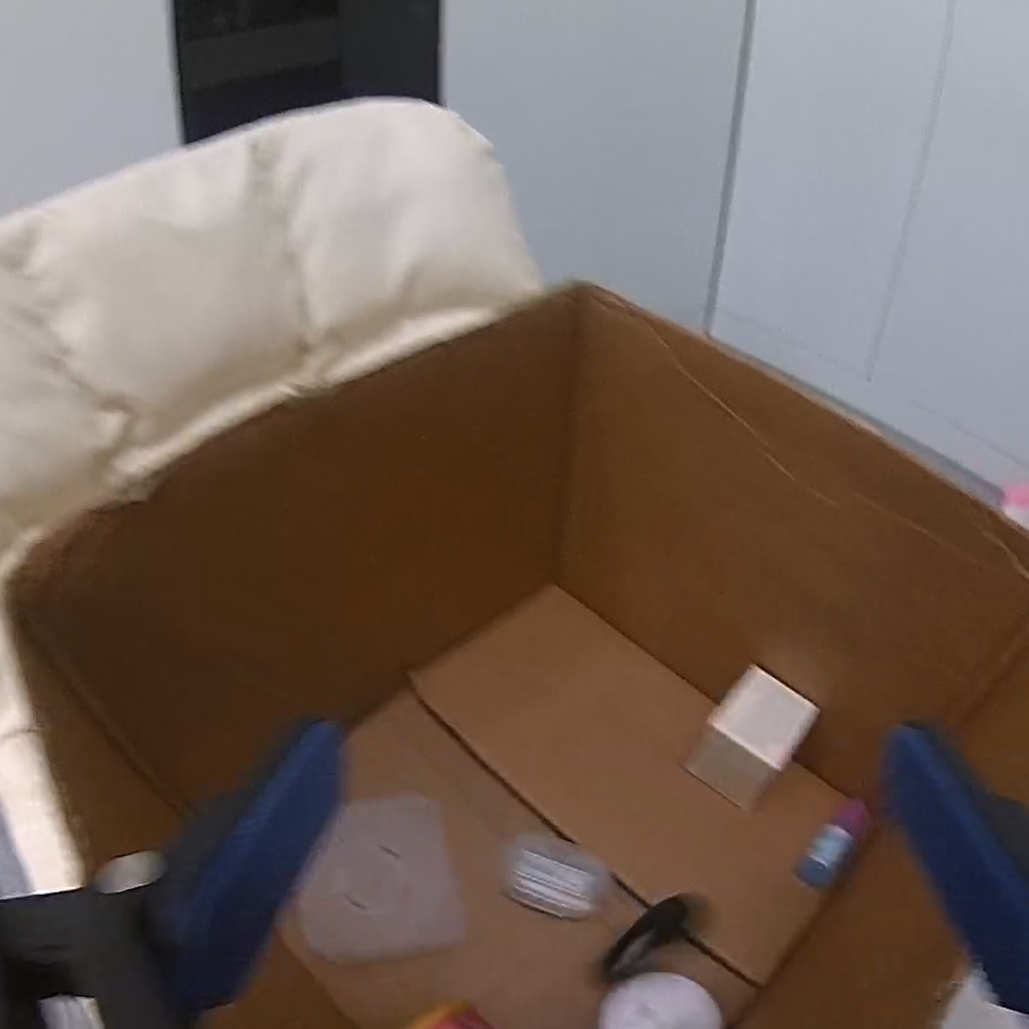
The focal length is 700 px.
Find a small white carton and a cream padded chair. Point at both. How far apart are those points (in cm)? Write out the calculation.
Small white carton: pixel (755, 730), depth ≈ 34.5 cm
Cream padded chair: pixel (161, 295), depth ≈ 33.3 cm
Gap in the image plane ≈ 41.7 cm
Depth gap = 34.5 − 33.3 = 1.2 cm
Distance = √(gap in the image plane² + depth gap²) = √(41.7² + 1.2²) = 41.7 cm
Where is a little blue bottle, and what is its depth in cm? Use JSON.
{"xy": [828, 841], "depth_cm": 33.2}
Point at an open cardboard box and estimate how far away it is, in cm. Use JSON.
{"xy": [255, 488], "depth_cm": 24.2}
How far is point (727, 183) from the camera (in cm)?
141.0
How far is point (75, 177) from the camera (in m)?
0.521
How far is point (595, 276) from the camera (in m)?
1.276
